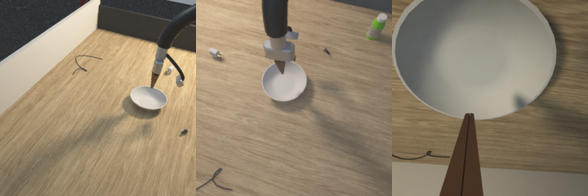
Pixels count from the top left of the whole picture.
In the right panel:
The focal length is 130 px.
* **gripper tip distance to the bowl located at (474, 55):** 79 millimeters.
